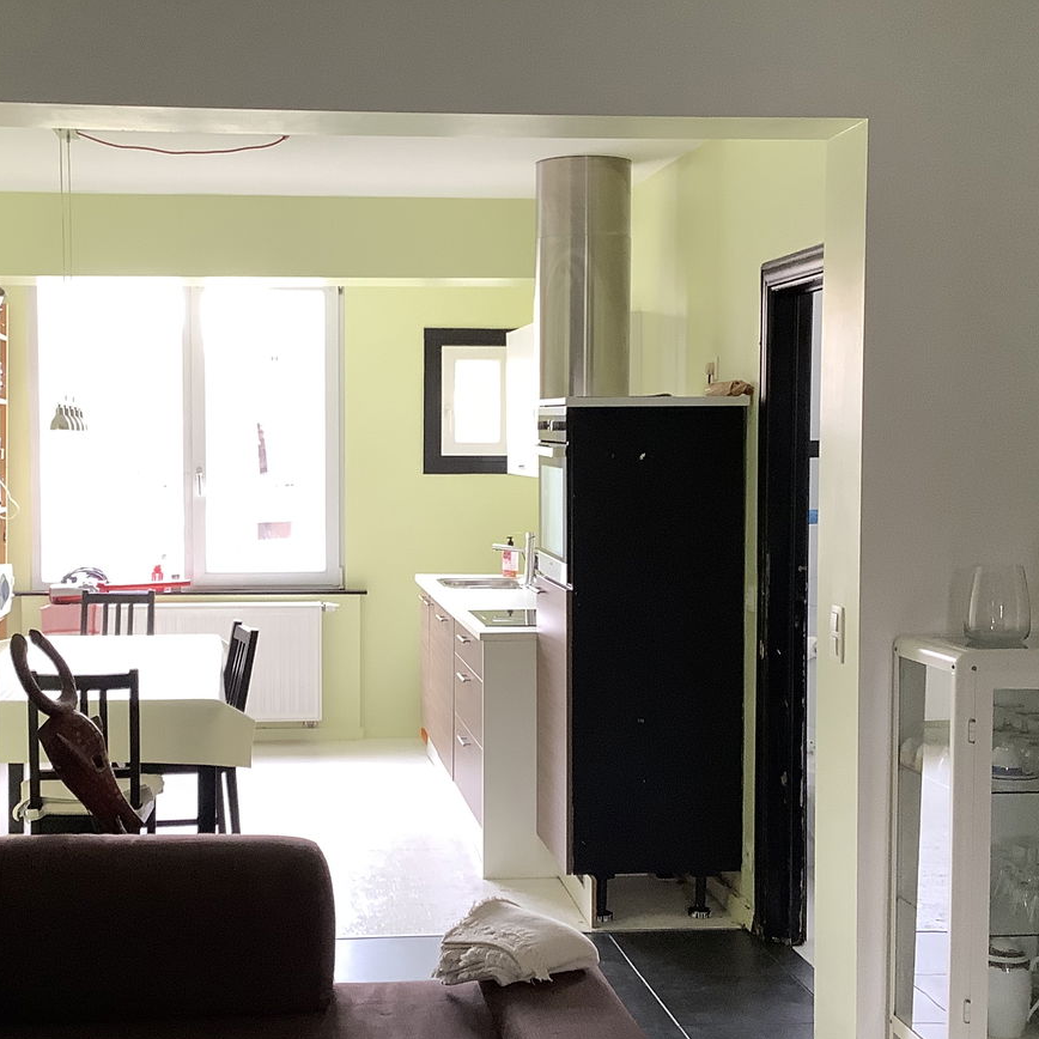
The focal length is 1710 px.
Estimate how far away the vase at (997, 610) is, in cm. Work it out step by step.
Endpoints: (997, 563), (997, 647)
Physical span ≈ 19.6 cm
Span in pixels = 647 − 563 = 84 px
Depth = focal length × physical span ÷ span in pixels = 1710 × 19.6 ÷ 84 = 399.0 cm
